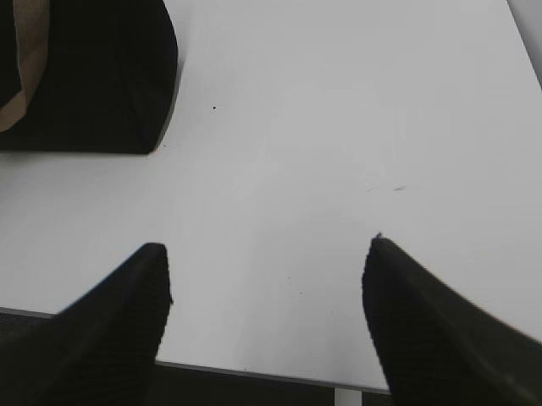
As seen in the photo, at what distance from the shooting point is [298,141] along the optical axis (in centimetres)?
43.5

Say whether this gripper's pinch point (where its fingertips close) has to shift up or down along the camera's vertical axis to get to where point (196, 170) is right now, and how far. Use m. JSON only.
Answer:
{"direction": "up", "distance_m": 0.043}

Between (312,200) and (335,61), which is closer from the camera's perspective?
(312,200)

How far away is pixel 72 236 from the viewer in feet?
1.24

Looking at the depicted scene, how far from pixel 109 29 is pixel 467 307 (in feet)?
1.12

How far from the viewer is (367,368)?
308 mm

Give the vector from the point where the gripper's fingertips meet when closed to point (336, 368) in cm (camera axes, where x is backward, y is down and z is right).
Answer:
(-18.8, 10.8, 4.8)

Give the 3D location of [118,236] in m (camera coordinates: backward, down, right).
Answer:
(-0.376, 0.044, -0.140)

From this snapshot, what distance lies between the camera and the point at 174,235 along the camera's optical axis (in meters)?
0.38

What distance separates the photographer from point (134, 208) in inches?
15.47

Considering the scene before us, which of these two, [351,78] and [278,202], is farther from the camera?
[351,78]

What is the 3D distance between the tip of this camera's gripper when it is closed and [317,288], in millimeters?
233

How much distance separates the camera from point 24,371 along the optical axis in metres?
0.06

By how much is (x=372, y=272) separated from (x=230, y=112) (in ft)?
1.22

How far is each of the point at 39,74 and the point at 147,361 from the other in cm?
33.8

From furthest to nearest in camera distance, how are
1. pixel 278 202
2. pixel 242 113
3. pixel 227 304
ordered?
pixel 242 113
pixel 278 202
pixel 227 304

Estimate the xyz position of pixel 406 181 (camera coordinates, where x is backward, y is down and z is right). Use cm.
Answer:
(-40.3, -0.6, 13.0)

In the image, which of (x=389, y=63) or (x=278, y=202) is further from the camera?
(x=389, y=63)

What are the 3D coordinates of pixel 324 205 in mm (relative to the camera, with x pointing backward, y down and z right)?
(-389, 16, 49)

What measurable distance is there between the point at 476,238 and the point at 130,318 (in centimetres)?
34.7

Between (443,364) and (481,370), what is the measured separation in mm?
12

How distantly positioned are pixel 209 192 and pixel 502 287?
0.27 metres

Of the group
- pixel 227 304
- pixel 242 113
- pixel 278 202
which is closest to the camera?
pixel 227 304

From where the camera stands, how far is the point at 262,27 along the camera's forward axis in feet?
1.80

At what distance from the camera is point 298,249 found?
0.36 metres

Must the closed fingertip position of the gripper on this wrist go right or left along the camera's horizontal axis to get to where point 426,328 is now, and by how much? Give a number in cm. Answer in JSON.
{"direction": "right", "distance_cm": 3.1}

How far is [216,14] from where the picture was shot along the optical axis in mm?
565
